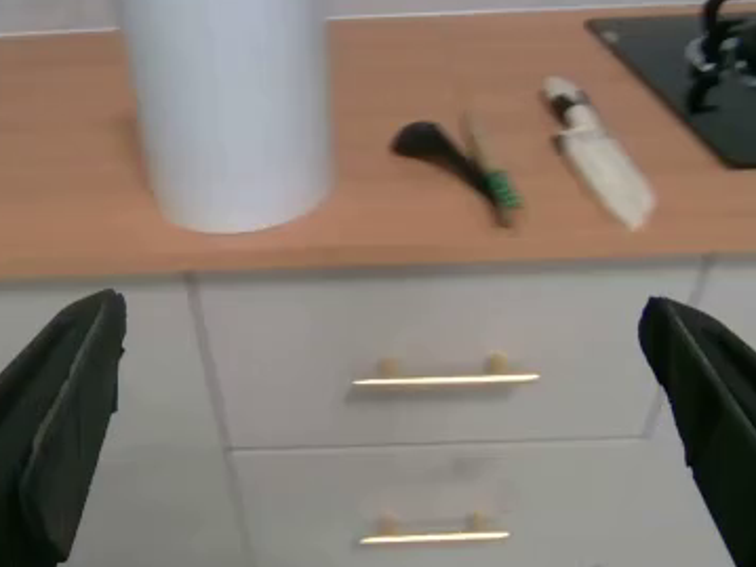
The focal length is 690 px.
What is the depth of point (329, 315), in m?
0.504
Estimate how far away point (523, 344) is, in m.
0.528
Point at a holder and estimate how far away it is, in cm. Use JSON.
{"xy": [217, 81], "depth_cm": 40.3}
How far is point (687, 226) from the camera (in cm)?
47.3
